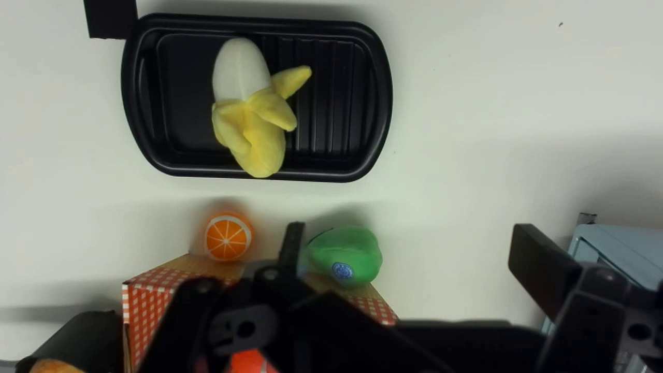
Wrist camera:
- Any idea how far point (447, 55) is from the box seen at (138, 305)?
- They're about 39.6 centimeters apart.
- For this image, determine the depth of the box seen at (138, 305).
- Depth: 37.7 centimeters.
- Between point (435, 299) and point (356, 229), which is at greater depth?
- point (435, 299)
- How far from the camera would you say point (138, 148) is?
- Around 41.0 centimeters.
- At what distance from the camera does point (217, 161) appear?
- I'd estimate 39.8 centimeters.
